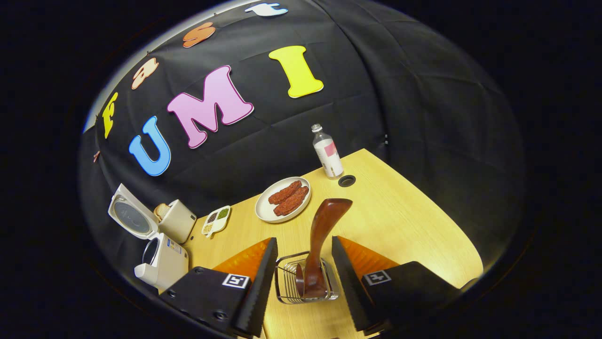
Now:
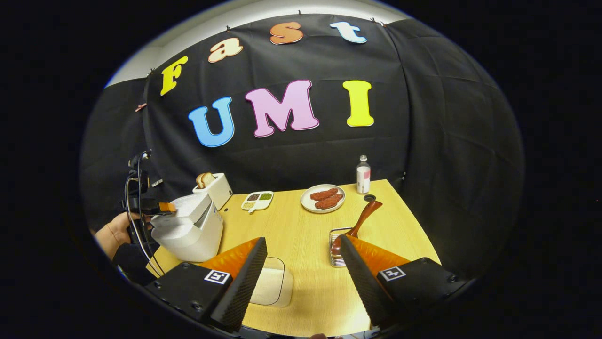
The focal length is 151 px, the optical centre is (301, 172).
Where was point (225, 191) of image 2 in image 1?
[186, 218]
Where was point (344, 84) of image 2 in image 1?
[271, 54]
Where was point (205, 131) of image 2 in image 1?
[147, 160]
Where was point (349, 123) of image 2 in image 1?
[292, 95]
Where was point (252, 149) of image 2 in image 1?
[195, 164]
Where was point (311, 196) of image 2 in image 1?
[269, 199]
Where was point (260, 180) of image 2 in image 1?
[220, 195]
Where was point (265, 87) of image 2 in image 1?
[183, 91]
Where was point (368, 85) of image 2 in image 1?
[302, 48]
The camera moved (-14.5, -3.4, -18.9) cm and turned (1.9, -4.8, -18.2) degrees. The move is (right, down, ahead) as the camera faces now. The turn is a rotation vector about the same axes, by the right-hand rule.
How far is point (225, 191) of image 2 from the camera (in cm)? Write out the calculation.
In image 1: (186, 218)
Lens distortion: too large to triangulate
Depth by eye ≈ 79.2 cm
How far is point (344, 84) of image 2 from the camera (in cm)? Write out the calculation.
In image 1: (271, 54)
Lens distortion: too large to triangulate
Depth by eye ≈ 64.7 cm
